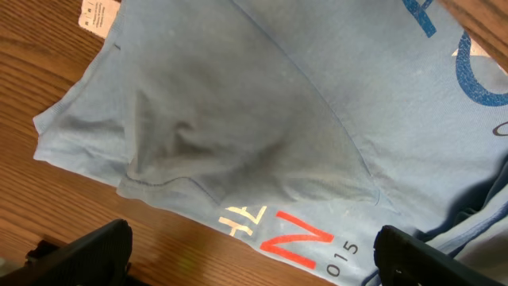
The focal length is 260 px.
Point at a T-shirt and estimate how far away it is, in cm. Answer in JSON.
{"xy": [313, 110], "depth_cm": 17.7}
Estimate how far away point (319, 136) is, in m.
0.18
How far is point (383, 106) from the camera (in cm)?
17.1
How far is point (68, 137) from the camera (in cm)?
21.4
